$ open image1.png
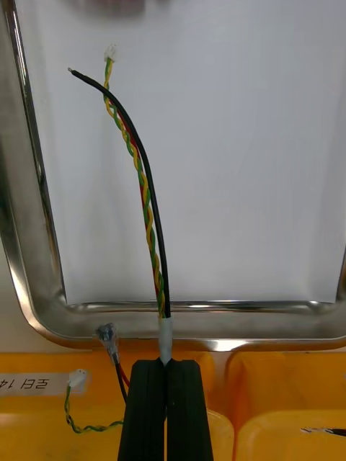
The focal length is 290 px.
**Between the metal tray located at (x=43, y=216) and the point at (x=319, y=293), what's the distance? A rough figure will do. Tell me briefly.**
Around 215 mm, point to point.

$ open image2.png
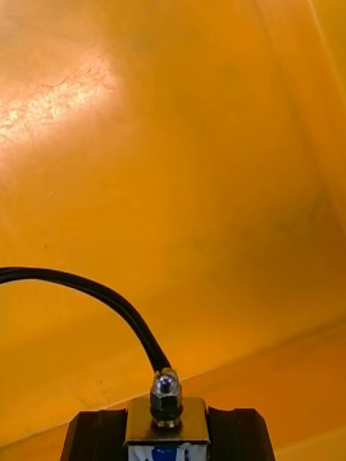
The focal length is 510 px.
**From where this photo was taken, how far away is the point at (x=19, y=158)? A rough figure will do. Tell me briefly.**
Around 241 mm.

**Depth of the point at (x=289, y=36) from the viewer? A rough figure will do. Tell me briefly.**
Roughly 221 mm.

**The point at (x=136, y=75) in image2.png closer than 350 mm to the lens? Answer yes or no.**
Yes

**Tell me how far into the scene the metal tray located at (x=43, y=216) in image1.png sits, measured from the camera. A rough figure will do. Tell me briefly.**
Its depth is about 196 mm.

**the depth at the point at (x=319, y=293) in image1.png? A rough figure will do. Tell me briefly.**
About 222 mm from the camera.

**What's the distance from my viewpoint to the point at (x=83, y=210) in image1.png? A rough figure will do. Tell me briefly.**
That's 201 mm.

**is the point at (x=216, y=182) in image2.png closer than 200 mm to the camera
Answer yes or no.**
No

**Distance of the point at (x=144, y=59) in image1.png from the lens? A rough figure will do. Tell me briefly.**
It's roughly 166 mm from the lens.

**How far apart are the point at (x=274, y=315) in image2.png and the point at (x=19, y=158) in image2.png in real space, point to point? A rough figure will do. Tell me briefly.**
150 mm

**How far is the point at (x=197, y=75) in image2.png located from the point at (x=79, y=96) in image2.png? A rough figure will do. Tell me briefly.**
Looks like 56 mm.

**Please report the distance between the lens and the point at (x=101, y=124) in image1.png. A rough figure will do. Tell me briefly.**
179 mm from the camera.

